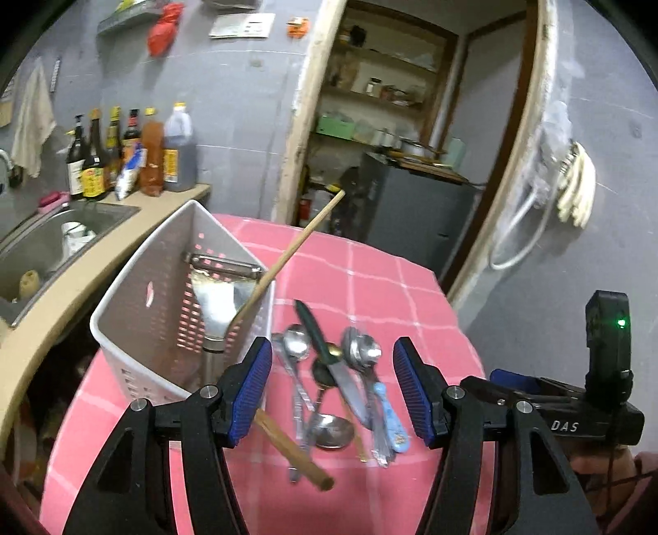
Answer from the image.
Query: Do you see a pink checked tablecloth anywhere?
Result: Yep
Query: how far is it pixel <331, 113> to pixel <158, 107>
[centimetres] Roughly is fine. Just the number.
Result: 139
